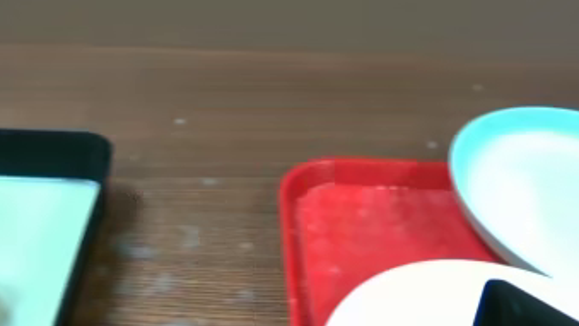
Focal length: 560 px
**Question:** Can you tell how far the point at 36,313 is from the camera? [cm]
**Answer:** 28.9 cm

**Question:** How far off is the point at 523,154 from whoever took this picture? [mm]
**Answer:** 444 mm

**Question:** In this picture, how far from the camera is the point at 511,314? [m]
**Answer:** 0.093 m

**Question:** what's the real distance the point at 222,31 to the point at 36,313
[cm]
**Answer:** 38.1 cm

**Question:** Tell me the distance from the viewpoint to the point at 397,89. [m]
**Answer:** 0.556 m

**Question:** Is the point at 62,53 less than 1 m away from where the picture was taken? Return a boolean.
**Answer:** true

